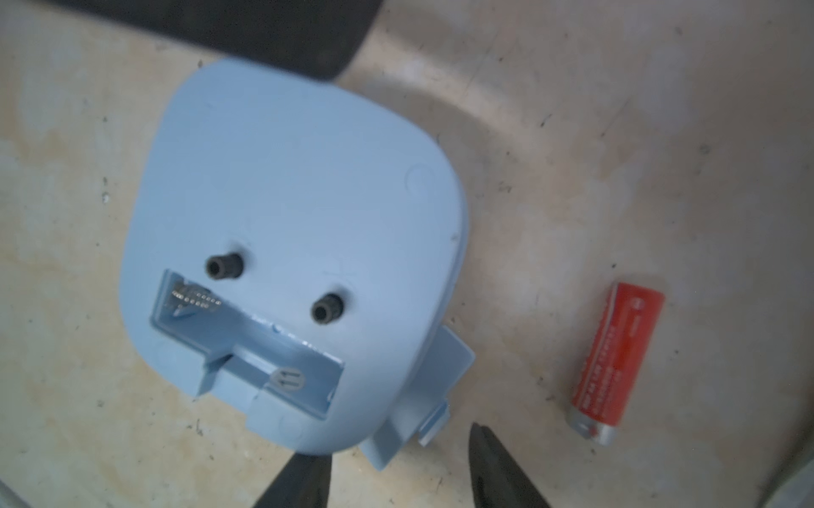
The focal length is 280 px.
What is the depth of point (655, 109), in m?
0.088
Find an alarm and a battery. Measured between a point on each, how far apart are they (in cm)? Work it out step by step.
Alarm: pixel (286, 197), depth ≈ 7.2 cm
Battery: pixel (617, 364), depth ≈ 8.5 cm
Gap in the image plane ≈ 10.3 cm
Depth gap = 8.5 − 7.2 = 1.3 cm
Distance = √(gap in the image plane² + depth gap²) = √(10.3² + 1.3²) = 10.4 cm
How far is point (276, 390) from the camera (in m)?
0.076
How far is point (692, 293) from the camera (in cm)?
9.0
